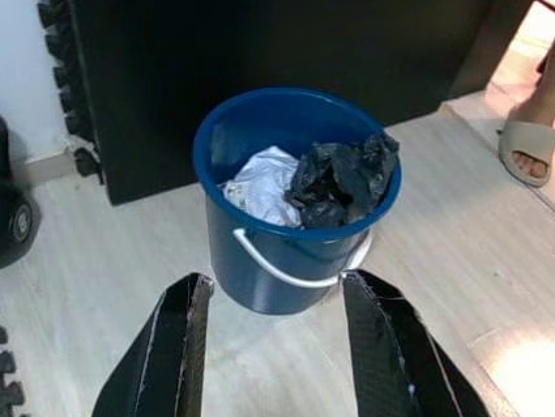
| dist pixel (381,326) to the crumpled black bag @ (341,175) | 0.727 metres |
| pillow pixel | not in frame |
